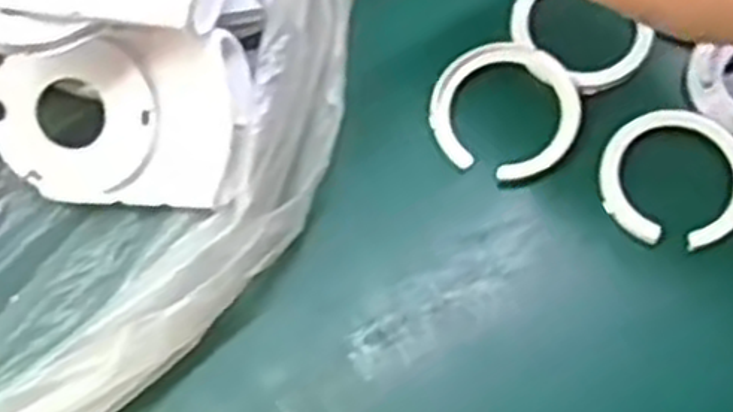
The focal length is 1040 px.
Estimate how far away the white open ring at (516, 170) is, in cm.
36.6
